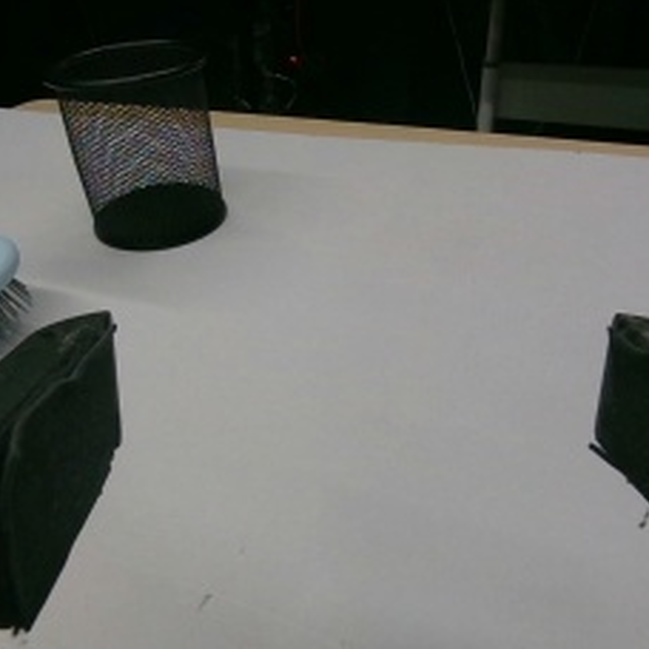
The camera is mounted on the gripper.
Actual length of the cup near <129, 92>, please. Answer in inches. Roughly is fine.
That's around 5 in.
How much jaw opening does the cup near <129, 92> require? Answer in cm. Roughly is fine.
Best guess: 8 cm.
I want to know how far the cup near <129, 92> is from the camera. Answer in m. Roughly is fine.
Close to 0.31 m.
